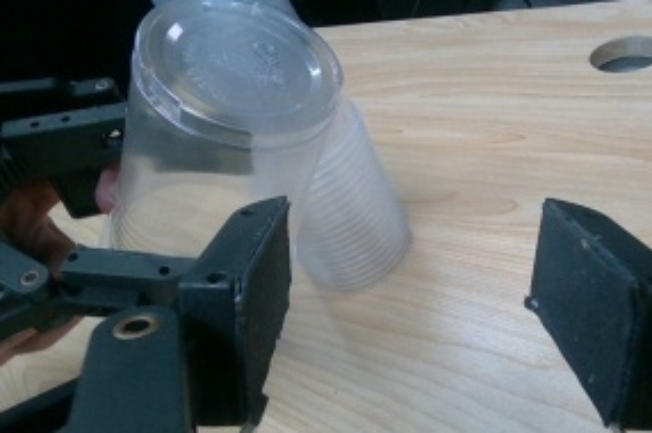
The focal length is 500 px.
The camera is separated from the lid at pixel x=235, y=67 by 123 millimetres.
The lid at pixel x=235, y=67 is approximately 49 millimetres in width.
